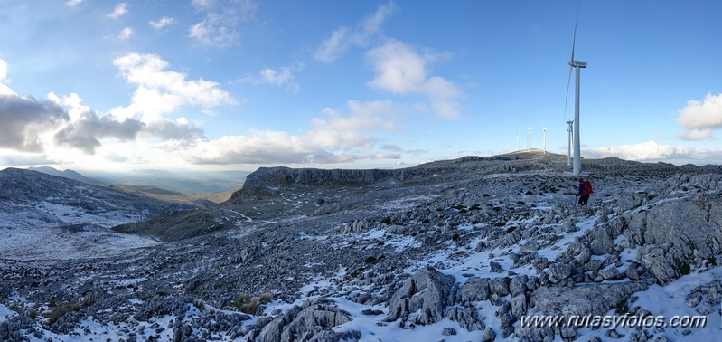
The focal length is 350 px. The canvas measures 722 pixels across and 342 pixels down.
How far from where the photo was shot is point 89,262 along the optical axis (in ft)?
138

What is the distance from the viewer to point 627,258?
15.0 metres

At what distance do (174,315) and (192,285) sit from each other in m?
12.2

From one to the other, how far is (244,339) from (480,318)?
33.1ft

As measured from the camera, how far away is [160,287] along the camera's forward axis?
1208 inches

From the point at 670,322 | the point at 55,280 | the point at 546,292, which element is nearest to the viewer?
the point at 670,322

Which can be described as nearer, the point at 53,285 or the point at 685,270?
the point at 685,270

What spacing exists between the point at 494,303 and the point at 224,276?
978 inches

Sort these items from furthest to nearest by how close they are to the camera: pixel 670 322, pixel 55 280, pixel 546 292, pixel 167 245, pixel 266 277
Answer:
pixel 167 245 → pixel 55 280 → pixel 266 277 → pixel 546 292 → pixel 670 322

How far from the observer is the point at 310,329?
14266 mm

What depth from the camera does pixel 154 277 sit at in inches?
1351

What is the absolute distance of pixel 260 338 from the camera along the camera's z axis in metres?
15.1

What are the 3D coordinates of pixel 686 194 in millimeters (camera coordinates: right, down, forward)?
(19072, 1404, 20688)

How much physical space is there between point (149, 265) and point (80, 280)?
662 centimetres

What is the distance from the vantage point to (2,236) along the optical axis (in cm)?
7094

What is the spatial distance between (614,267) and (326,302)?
40.1ft

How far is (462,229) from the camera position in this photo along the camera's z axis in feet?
102

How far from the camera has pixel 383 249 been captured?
98.3 feet

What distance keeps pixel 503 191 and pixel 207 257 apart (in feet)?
128

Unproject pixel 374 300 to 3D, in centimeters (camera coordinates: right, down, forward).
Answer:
(68, 653, 1777)

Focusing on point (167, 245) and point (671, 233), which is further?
point (167, 245)

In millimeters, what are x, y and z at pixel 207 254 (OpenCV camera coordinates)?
(-18570, 10104, 42656)

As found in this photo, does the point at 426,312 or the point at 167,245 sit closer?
the point at 426,312
